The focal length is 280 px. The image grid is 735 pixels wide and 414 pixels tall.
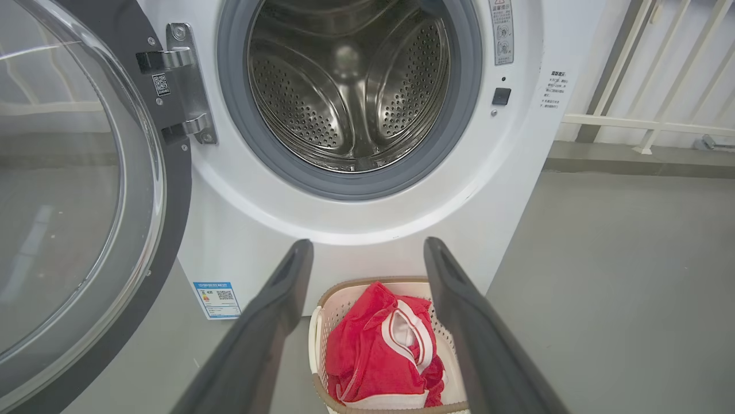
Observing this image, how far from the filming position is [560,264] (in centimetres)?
86.9

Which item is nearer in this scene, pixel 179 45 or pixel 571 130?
pixel 179 45

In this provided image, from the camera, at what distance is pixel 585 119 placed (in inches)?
51.60

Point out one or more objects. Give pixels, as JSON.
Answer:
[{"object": "drum", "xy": [350, 86]}]

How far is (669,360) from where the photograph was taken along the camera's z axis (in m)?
0.624

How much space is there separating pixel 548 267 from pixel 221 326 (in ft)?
2.974

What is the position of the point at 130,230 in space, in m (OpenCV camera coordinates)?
(-0.239, 0.010, 0.270)

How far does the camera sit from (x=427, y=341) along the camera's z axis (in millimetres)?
493

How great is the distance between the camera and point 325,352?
500 millimetres

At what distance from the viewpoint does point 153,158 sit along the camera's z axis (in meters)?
0.274

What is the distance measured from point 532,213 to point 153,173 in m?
1.190

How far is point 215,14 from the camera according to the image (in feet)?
1.020

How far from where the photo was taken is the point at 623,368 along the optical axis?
598 millimetres

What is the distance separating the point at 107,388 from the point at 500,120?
2.572 ft

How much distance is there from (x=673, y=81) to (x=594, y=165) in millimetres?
481

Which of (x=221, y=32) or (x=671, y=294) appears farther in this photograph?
(x=671, y=294)

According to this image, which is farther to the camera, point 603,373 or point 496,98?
point 603,373

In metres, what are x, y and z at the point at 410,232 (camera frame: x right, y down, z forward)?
(0.077, 0.023, 0.512)
